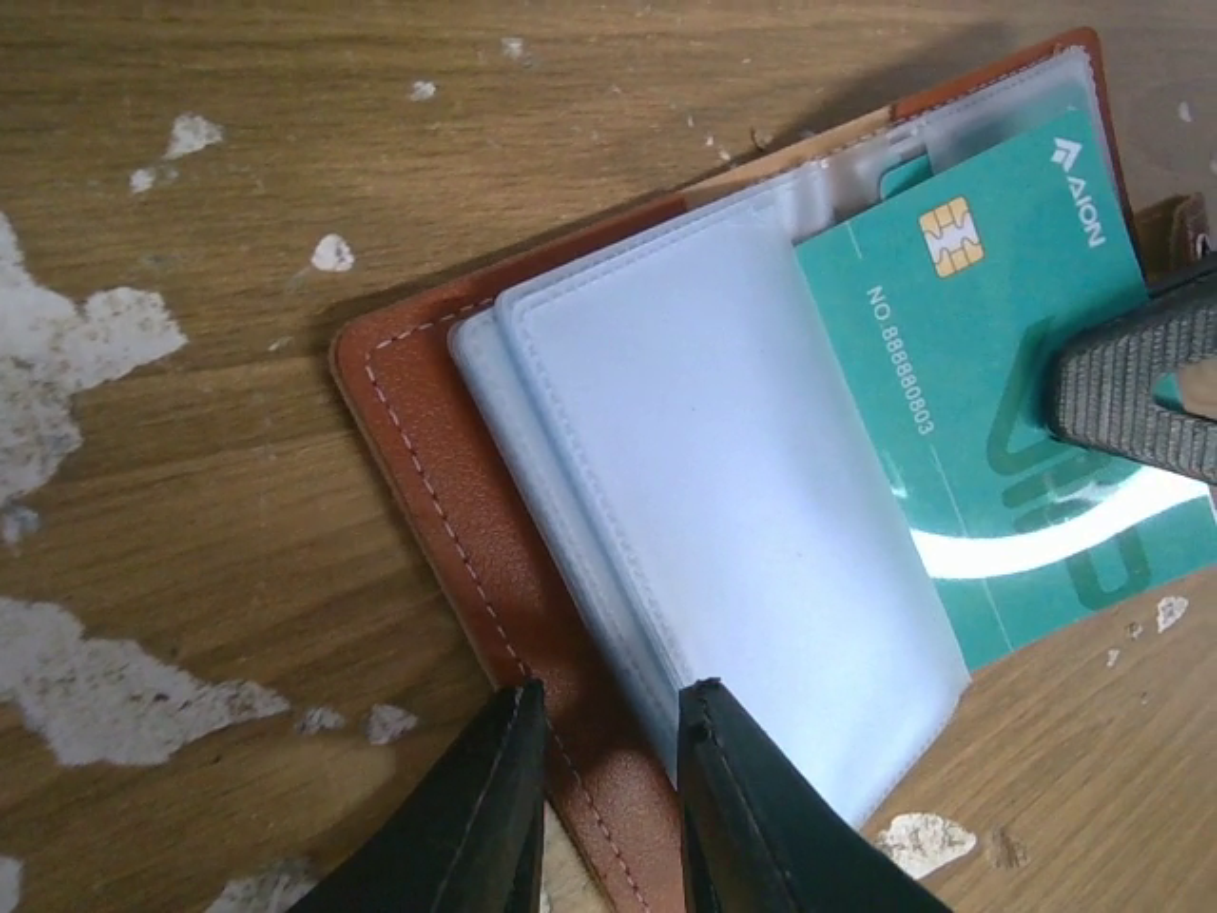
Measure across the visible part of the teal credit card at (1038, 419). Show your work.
True span ≈ 8.1 cm
Edges: (937, 175), (1114, 602)
Apparent span = sqrt((1114 - 937)^2 + (602 - 175)^2) = 462 px
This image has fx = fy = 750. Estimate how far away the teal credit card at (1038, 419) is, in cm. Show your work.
Distance from the camera = focal length * true span / apparent span = 750 * 8.1 / 462 = 13.1 cm
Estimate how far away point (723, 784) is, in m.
0.071
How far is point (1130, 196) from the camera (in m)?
0.189
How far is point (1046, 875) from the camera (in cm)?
16.5
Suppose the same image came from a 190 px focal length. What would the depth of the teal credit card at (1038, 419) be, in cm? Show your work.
Distance from the camera = focal length * true span / apparent span = 190 * 8.1 / 462 = 3.3 cm
